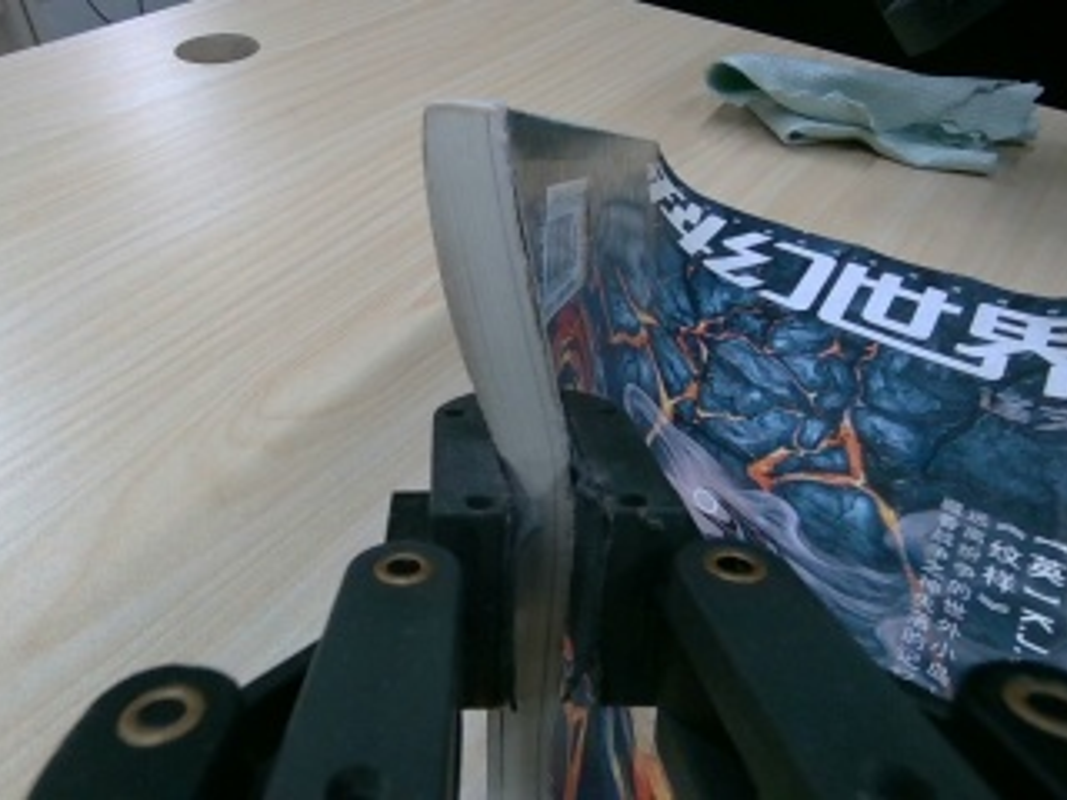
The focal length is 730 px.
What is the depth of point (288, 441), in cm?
21.4
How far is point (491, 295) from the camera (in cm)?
8.1
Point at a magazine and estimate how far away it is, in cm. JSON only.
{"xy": [871, 401], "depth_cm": 22.5}
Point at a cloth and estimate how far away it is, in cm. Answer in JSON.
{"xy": [931, 121], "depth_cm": 35.8}
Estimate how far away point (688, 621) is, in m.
0.063
